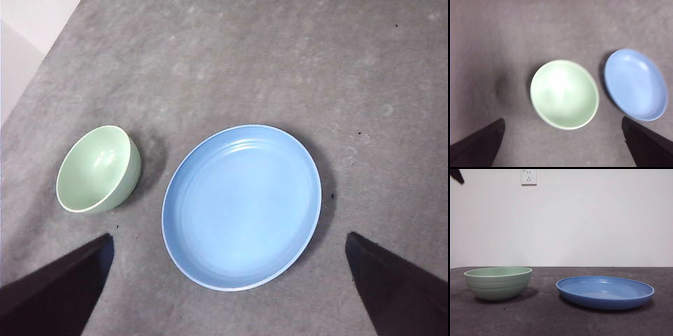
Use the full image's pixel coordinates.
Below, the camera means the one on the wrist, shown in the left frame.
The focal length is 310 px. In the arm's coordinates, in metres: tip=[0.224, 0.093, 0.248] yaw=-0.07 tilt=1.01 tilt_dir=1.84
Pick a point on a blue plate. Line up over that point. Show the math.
Blue plate: at (241, 206)
Spot straight below the gripper: (342, 314)
Gap right in the image ≈ -0.093 m
Gap up in the image ≈ 0.121 m
Image right, in the arm's axes = (cos(yaw), sin(yaw)) = (cos(-0.07), sin(-0.07)) = (0.998, -0.070)
Image up, in the arm's axes = (-sin(yaw), cos(yaw)) = (0.070, 0.998)
Move = gap right * image right + gap up * image up = -0.093 * (0.998, -0.070) + 0.121 * (0.070, 0.998) = (-0.084, 0.127) m
New position = tip + move = (0.224, 0.093) + (-0.084, 0.127) = (0.140, 0.220) m
Distance to move = sqrt((-0.084)^2 + 0.127^2) = 0.152 m
Lined up already (within 0.02 m)? 0.152 >= 0.02, so no
